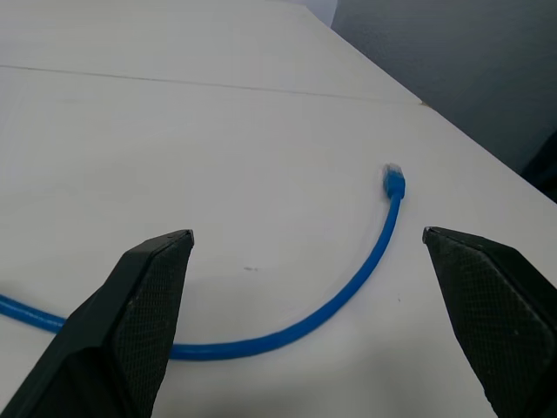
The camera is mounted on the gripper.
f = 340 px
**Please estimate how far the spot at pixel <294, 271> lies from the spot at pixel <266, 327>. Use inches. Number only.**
1.3

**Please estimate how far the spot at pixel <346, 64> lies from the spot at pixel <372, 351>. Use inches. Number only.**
15.6

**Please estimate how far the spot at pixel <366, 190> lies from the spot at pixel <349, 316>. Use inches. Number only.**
4.0

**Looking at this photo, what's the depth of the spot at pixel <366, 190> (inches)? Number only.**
8.8

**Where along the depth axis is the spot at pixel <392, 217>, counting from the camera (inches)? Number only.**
7.6

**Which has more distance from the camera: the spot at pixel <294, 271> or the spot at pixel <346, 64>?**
spot at pixel <346, 64>

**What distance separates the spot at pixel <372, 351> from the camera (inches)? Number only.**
5.3

